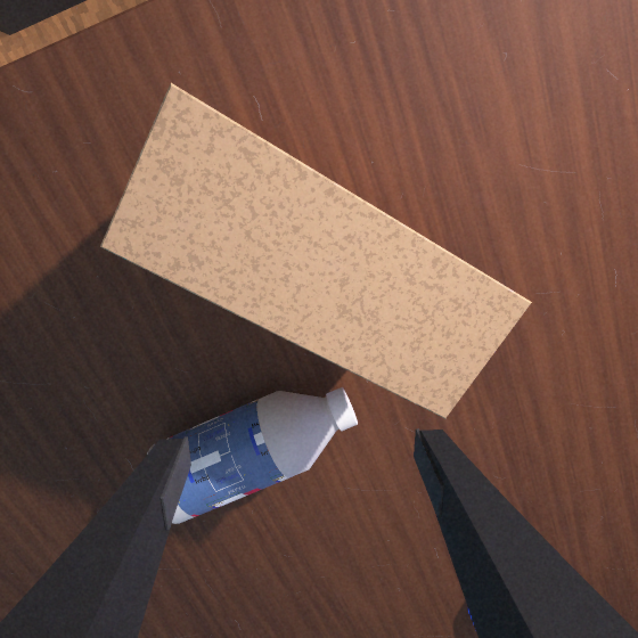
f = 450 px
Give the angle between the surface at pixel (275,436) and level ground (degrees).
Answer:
About 32°.
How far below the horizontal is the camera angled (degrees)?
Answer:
About 70°.
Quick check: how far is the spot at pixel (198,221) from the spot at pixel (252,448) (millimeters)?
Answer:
About 183 millimeters.
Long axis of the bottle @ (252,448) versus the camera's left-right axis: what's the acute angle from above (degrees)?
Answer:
About 24°.
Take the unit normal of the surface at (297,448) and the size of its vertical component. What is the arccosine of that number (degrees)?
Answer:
About 30°.
